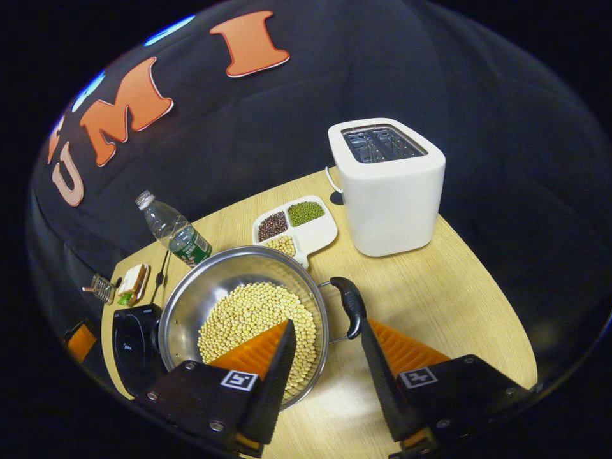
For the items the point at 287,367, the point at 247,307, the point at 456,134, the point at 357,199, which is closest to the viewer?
the point at 287,367

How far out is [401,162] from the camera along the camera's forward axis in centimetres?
17.3

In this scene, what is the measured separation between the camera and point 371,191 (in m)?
0.195

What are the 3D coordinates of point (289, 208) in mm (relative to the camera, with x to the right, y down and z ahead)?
(-36, -50, 431)

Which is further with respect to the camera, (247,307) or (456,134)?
(456,134)

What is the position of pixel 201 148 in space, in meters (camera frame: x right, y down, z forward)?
(-0.304, -0.261, 0.491)

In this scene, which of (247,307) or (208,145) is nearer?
(247,307)

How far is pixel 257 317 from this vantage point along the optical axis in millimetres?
262

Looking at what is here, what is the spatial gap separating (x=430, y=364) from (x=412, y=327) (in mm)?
153

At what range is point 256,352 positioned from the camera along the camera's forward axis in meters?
0.097

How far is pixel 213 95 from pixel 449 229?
0.632 metres

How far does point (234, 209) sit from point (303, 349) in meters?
0.457

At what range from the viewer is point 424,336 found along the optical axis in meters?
0.177

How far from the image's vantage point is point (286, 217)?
0.412m

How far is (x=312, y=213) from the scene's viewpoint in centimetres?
39.6

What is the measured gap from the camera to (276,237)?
0.377m

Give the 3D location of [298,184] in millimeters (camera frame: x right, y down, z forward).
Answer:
(-22, -136, 535)

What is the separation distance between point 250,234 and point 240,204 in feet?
0.543

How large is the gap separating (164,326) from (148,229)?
1.753 feet

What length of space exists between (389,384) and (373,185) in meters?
0.184

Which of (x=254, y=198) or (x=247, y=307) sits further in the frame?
(x=254, y=198)

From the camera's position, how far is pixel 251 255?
280 millimetres

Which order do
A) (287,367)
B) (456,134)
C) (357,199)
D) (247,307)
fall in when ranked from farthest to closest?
(456,134)
(247,307)
(357,199)
(287,367)
